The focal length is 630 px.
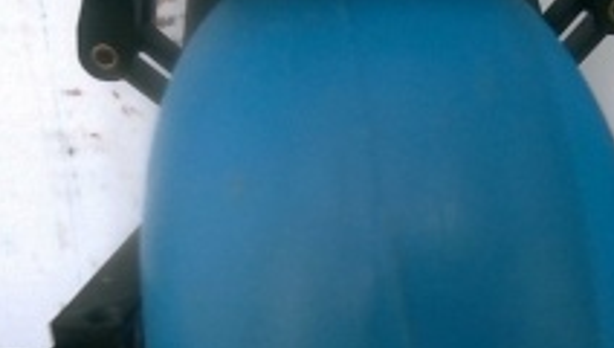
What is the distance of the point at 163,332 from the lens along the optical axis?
67 mm

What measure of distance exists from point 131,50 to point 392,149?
7.3 cm

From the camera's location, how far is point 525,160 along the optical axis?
0.066 metres

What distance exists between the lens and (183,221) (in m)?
0.068

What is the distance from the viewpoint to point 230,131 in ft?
0.229

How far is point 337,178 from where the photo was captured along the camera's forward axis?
2.54 inches

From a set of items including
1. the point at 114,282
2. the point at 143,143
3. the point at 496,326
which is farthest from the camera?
the point at 143,143

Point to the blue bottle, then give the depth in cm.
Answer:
(406, 247), 6.2 cm

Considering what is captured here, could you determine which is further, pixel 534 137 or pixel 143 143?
pixel 143 143

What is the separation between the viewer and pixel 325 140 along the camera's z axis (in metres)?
0.066

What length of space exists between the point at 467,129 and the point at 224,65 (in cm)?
2.9

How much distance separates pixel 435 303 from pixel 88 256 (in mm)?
331

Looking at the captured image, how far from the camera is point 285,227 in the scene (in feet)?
0.210

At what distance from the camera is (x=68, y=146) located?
0.343m

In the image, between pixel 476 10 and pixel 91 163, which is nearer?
pixel 476 10

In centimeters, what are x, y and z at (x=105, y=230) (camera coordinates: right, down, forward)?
(-11.1, 3.2, 35.5)

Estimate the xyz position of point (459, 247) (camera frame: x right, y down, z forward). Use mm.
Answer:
(15, 7, 62)

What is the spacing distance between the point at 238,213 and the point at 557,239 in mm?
33
